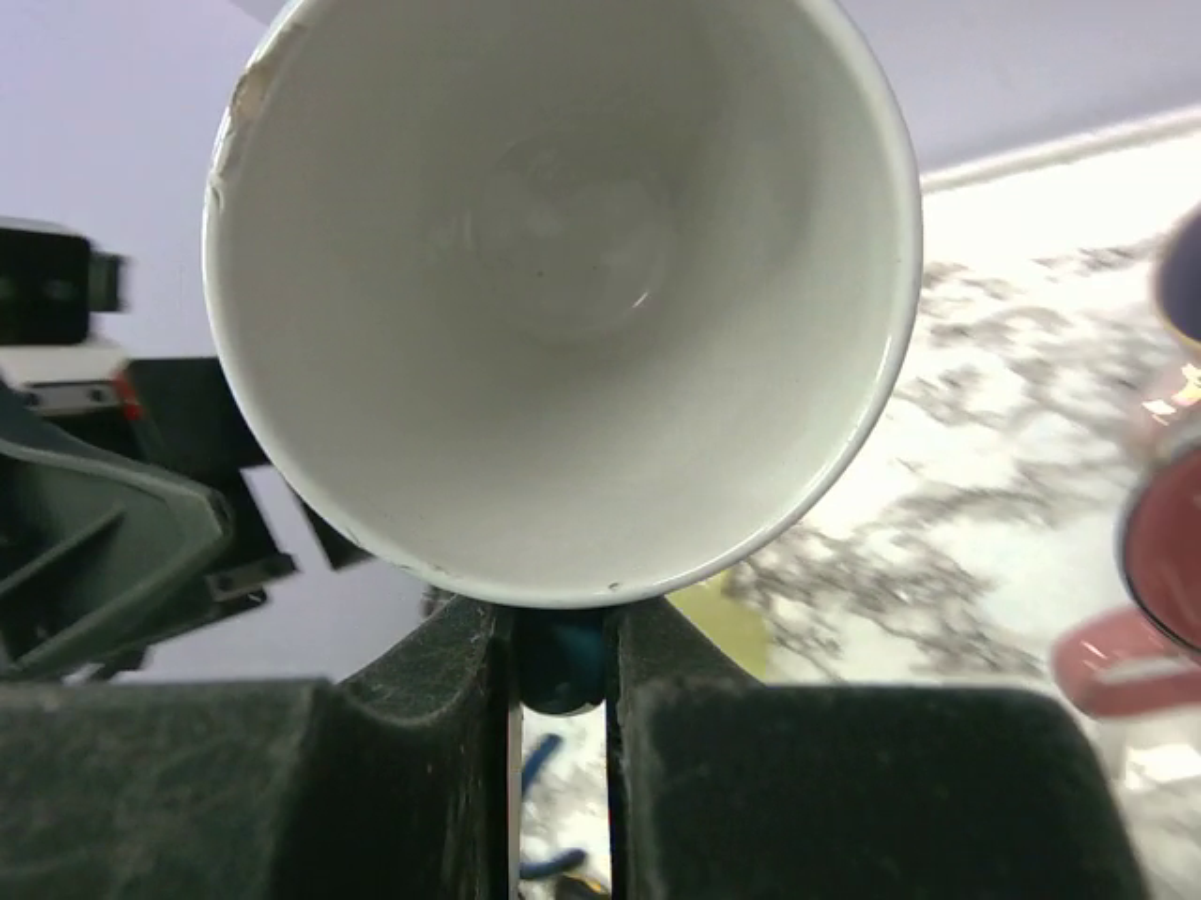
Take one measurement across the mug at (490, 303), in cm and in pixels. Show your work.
Physical size ~ 8.5 cm
Endpoints: (207, 303), (914, 303)
Apparent size = 914 - 207 = 707 px
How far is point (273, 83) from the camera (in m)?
0.08
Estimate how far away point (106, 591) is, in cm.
19.7
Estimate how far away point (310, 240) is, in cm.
10.0
